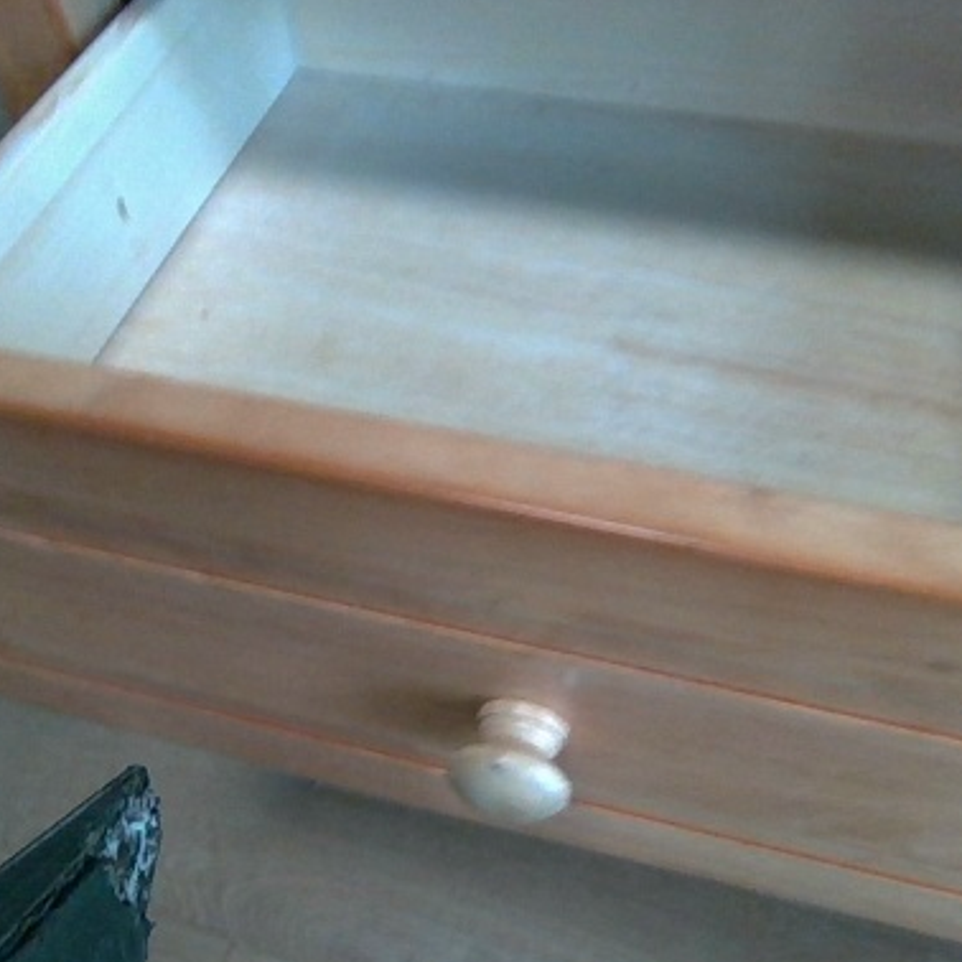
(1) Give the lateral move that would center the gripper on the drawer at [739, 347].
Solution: right by 3 inches
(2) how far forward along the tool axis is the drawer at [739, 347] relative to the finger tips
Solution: 9 inches
